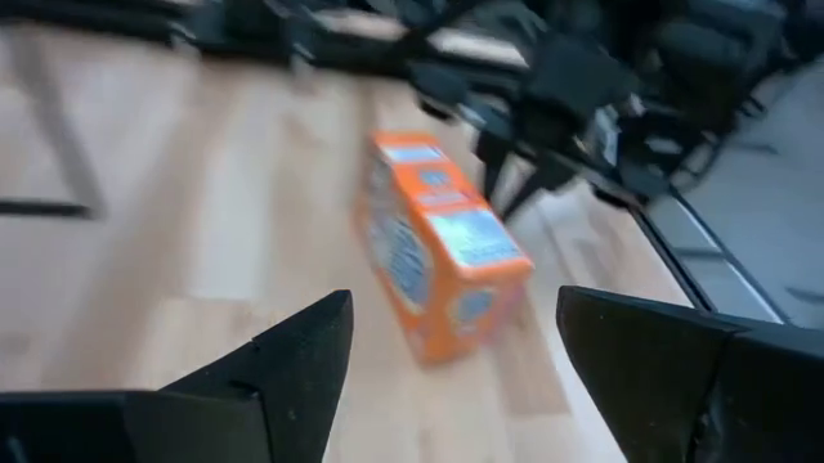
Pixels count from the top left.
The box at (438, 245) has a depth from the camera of 20 centimeters.
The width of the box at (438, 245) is 12 centimeters.
